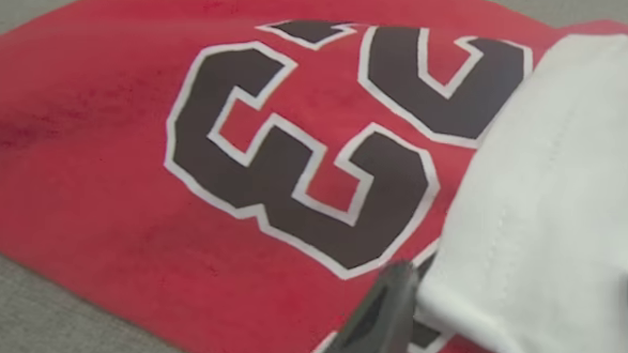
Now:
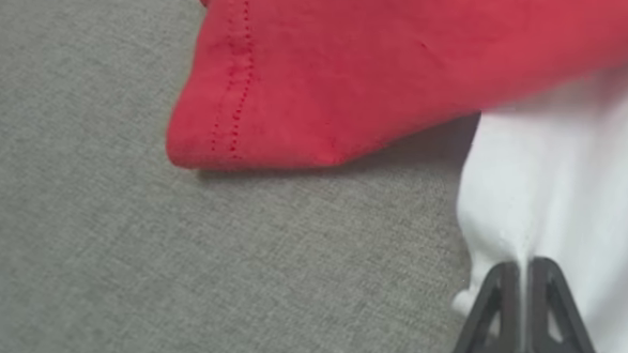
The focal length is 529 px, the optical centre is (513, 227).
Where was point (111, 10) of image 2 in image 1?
hidden
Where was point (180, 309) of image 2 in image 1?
[81, 337]
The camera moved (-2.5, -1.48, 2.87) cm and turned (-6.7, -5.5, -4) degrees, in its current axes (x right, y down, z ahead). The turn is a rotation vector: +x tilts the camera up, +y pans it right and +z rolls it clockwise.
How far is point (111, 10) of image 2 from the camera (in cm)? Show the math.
Same point in image 1: hidden, so can't triangulate
Depth by eye ≈ 19.6 cm
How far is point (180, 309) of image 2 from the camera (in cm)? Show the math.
Same point in image 1: (81, 337)
Lens distortion: too large to triangulate
Depth by eye ≈ 12.5 cm
